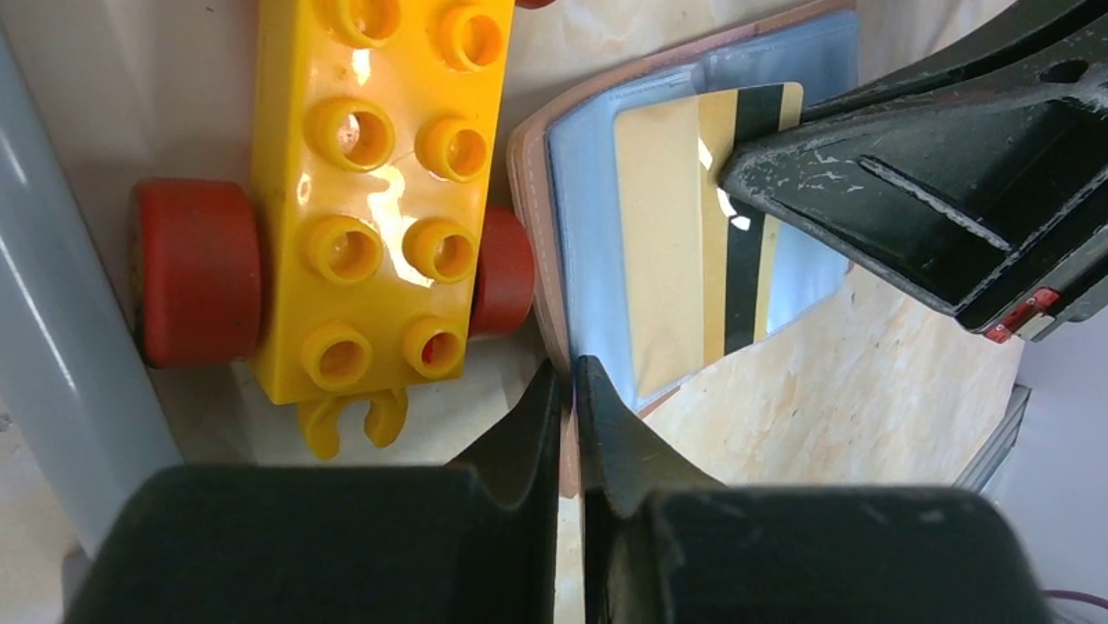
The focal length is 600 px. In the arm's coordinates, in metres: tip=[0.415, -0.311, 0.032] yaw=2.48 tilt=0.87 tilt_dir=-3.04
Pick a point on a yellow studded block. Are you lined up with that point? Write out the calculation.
Yellow studded block: pixel (381, 31)
Going straight down, the gripper lands at: (546, 356)
Offset right in the image ≈ -0.053 m
Offset up in the image ≈ 0.073 m
Image right, in the arm's axes = (cos(yaw), sin(yaw)) = (cos(2.48), sin(2.48)) = (-0.789, 0.614)
Image up, in the arm's axes = (-sin(yaw), cos(yaw)) = (-0.614, -0.789)
Move = offset right × image right + offset up × image up = -0.053 × (-0.789, 0.614) + 0.073 × (-0.614, -0.789) = (-0.003, -0.090) m
New position = tip + move = (0.415, -0.311) + (-0.003, -0.090) = (0.412, -0.401) m
Length of the move = √((-0.003)² + (-0.090)²) = 0.090 m
Lined up (within 0.02 m)? 0.090 ≥ 0.02, so no
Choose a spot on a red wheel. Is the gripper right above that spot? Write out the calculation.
Red wheel: pixel (195, 231)
Going straight down, the gripper lands at: (546, 356)
Offset right in the image ≈ -0.077 m
Offset up in the image ≈ 0.048 m
Image right, in the arm's axes = (cos(yaw), sin(yaw)) = (cos(2.48), sin(2.48)) = (-0.789, 0.614)
Image up, in the arm's axes = (-sin(yaw), cos(yaw)) = (-0.614, -0.789)
Move = offset right × image right + offset up × image up = -0.077 × (-0.789, 0.614) + 0.048 × (-0.614, -0.789) = (0.031, -0.085) m
New position = tip + move = (0.415, -0.311) + (0.031, -0.085) = (0.446, -0.396) m
Length of the move = √(0.031² + (-0.085)²) = 0.090 m
Lined up (within 0.02 m)? 0.090 ≥ 0.02, so no
